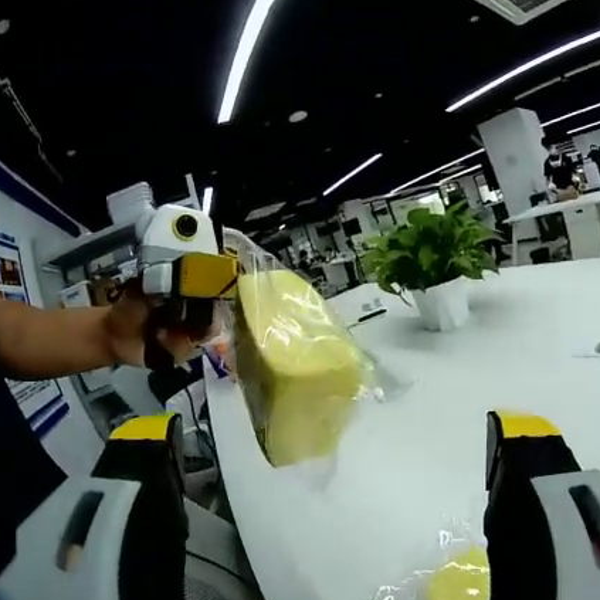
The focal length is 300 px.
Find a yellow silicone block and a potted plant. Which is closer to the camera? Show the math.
Yellow silicone block: at (309, 365), depth ≈ 10.7 cm
Potted plant: at (429, 256), depth ≈ 67.1 cm
Compare the depths: 10.7 < 67.1
Answer: yellow silicone block
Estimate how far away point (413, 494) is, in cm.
28.6
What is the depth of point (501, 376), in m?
0.45
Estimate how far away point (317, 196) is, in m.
5.61
